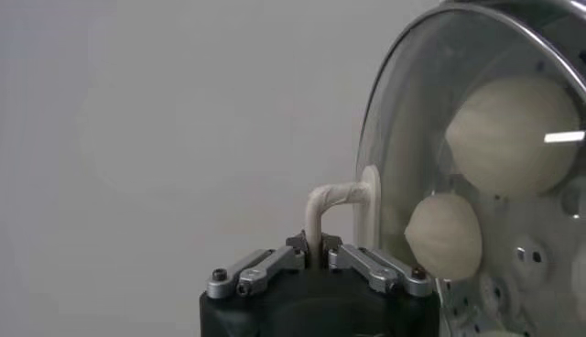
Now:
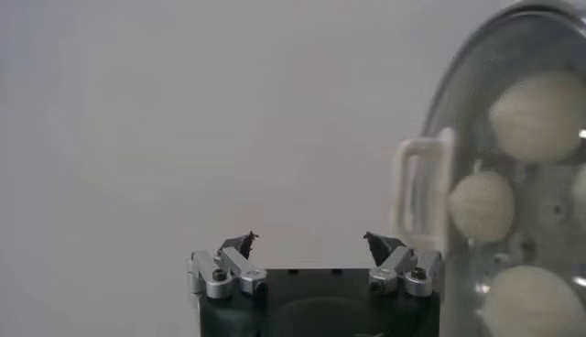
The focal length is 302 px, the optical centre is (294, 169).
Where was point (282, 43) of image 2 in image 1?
[184, 46]
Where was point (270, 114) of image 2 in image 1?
[183, 134]
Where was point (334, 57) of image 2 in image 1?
[249, 56]
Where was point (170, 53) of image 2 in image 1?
[39, 74]
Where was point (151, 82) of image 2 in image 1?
[20, 115]
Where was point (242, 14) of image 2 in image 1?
[126, 14]
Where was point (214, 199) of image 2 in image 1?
[133, 244]
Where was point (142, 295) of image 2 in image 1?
out of view
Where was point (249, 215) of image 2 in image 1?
[178, 256]
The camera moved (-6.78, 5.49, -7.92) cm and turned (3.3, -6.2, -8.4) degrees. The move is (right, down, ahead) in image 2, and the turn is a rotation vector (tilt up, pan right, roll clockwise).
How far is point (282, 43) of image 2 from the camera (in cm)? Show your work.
Same point in image 1: (184, 46)
Lens distortion: small
Corrected for the turn = (184, 46) rotated by (-3.3, 6.2, 8.4) degrees = (238, 57)
Parallax in x = 238 - 282 = -44 px
Pixels from centre = 238 - 294 = -56 px
Depth = (focal length * move right - pixels from centre * move ahead) / parallax = (302 * (-6.78) - (-56) * (-7.92)) / (-44) = (-2047.56 - 443.52) / (-44) = -2491.08 / (-44) = 56.6 cm
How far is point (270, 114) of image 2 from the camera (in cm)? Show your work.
Same point in image 1: (183, 134)
Lens distortion: small
Corrected for the turn = (183, 134) rotated by (-3.3, 6.2, 8.4) degrees = (224, 139)
Parallax in x = 224 - 270 = -46 px
Pixels from centre = 224 - 294 = -70 px
Depth = (focal length * move right - pixels from centre * move ahead) / parallax = (302 * (-6.78) - (-70) * (-7.92)) / (-46) = (-2047.56 - 554.4) / (-46) = -2601.96 / (-46) = 56.6 cm
